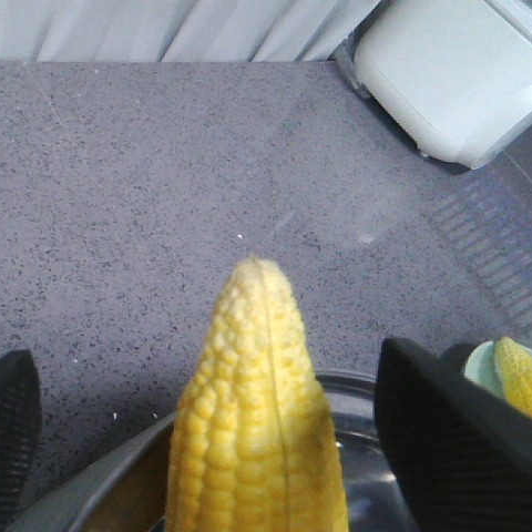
Measured at the fingertips, my distance to the corn at <255, 460> is two centimetres.
